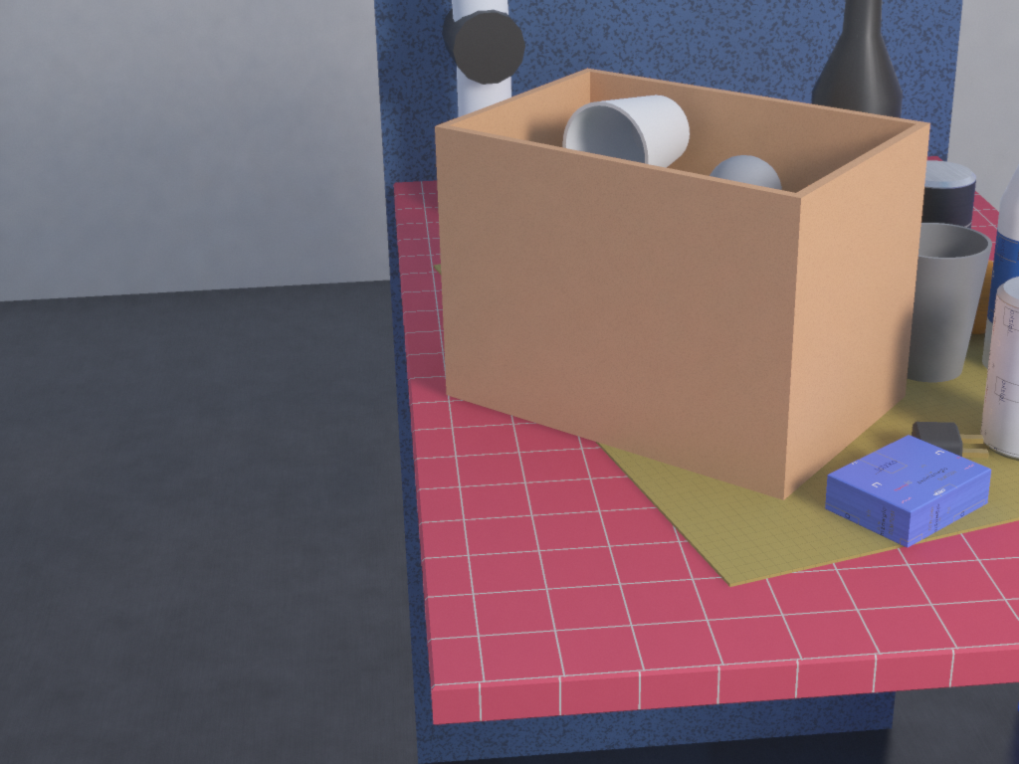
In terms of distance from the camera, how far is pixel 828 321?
1105 millimetres

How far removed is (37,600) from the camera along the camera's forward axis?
249.8 cm

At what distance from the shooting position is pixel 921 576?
102.9 cm

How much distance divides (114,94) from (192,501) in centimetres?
110.8

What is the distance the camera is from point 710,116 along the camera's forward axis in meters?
1.268

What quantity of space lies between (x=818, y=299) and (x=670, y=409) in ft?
0.448

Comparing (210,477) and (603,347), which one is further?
(210,477)

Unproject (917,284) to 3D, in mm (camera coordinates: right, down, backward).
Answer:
(315, -76, -1243)

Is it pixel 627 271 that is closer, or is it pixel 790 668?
pixel 790 668

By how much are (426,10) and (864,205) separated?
734mm

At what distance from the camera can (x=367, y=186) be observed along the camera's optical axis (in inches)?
141.26

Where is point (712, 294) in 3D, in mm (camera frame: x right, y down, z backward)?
(137, -59, -1092)

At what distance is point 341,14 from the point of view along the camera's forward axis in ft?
11.226

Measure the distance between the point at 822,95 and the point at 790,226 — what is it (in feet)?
1.184

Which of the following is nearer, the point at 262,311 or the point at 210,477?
the point at 210,477

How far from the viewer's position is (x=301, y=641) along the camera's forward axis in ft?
7.815

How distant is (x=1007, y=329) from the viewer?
1.128 meters

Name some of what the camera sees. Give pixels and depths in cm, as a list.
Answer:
- cup [621,135]: 128.0 cm
